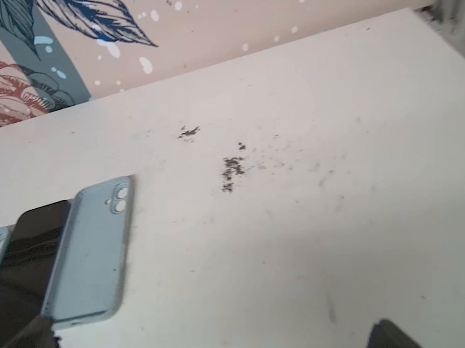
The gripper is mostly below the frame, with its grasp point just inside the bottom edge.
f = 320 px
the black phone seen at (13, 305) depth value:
313 mm
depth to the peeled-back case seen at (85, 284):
308 mm
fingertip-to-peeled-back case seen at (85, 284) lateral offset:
122 mm to the left
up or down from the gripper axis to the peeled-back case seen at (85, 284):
down
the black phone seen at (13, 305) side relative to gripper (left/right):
left
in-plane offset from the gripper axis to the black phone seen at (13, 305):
196 mm to the left and 178 mm down
